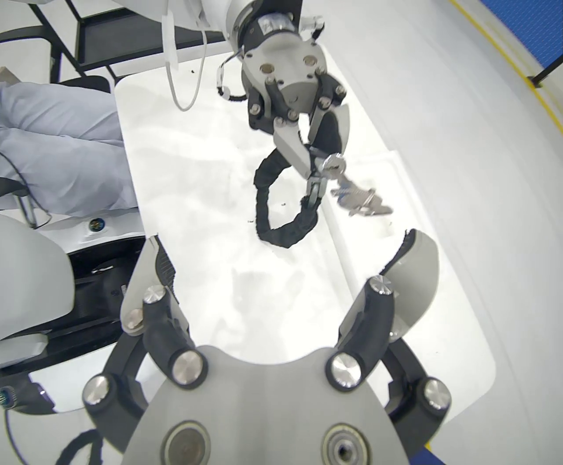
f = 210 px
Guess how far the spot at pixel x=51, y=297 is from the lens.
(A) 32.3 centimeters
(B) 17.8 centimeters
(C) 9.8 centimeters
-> A
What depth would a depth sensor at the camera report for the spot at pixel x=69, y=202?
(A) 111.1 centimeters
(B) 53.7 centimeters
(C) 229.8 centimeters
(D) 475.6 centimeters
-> B
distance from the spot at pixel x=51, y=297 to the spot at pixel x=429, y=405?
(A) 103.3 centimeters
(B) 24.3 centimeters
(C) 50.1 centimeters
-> C
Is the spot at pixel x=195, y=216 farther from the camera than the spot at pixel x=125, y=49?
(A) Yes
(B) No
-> B
